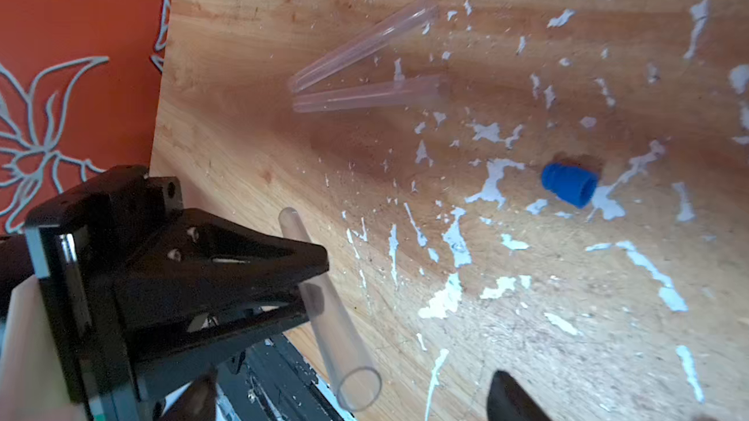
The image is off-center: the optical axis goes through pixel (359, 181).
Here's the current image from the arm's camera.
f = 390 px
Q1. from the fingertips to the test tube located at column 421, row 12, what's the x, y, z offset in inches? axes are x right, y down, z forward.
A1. (1.6, -5.6, 5.7)

